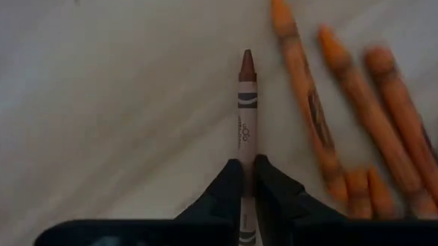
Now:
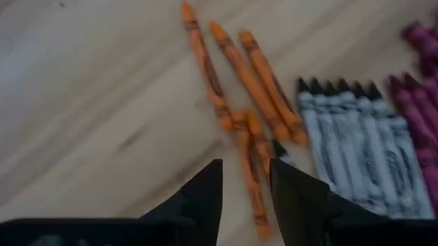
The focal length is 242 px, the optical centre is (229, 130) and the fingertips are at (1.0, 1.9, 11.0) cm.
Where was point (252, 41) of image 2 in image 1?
[390, 66]
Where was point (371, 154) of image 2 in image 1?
out of view
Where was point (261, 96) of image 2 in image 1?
[396, 153]
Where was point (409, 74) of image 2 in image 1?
out of view
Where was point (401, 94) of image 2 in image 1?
out of view
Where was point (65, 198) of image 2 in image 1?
out of view
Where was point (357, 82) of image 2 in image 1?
out of view
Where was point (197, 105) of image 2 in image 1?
[292, 160]
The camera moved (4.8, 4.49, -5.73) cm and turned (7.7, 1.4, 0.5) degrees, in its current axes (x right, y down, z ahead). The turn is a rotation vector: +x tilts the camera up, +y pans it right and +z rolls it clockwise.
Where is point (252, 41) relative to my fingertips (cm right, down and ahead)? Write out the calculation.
Match in image 1: (390, 66)
Lens distortion: small
With the camera's turn undone = (390, 66) rotated by (-7.7, -1.4, -0.5) degrees = (377, 99)
Parallax in x = 377 - 252 = 125 px
Pixels from centre = 377 - 229 = 148 px
Depth = (focal length × move right - pixels from centre × move ahead) / parallax = (242 × 4.8 - 148 × (-5.73)) / 125 = (1161.6 - (-848.04)) / 125 = 2009.64 / 125 = 16.1 cm
Right of the camera = (x - centre x) × depth / focal length = (252 - 229) × 16.1 / 242 = 1.5 cm
Down from the camera = (y - centre y) × depth / focal length = (41 - 130) × 16.1 / 242 = -5.9 cm
Offset = (right, down, depth) - fingertips = (1.5, -5.9, 16.1) - (1.0, 1.9, 11.0) = (0.5, -7.8, 5.1) cm
Between the fingers? no
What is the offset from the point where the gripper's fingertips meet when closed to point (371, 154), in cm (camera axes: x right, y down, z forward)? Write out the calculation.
Match in image 1: out of view, so can't triangulate
Depth ≈ 15.3 cm
Right of the camera = (x - centre x) × depth / focal length = (371 - 229) × 15.3 / 242 = 9.0 cm
Down from the camera = (y - centre y) × depth / focal length = (154 - 130) × 15.3 / 242 = 1.5 cm
Offset = (right, down, depth) - fingertips = (9.0, 1.5, 15.3) - (1.0, 1.9, 11.0) = (8.0, -0.4, 4.3) cm
Between the fingers? no
